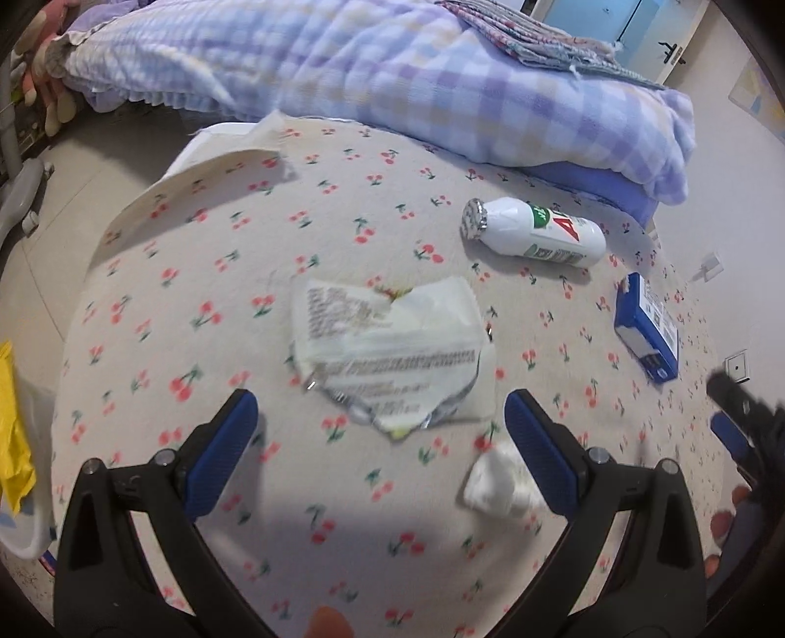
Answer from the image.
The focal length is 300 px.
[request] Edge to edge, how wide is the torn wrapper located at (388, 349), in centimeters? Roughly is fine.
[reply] 10 centimeters
